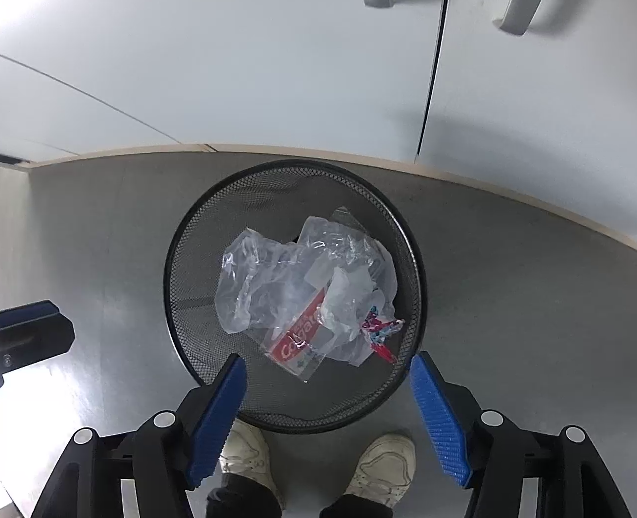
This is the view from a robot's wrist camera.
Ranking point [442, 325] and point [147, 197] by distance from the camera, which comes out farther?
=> point [147, 197]
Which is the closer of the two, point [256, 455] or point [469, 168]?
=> point [469, 168]
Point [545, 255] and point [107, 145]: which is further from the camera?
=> point [107, 145]
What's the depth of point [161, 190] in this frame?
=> 0.580 m
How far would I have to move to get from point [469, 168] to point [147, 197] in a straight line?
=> 0.619 m
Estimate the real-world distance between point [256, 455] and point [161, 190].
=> 0.577 m
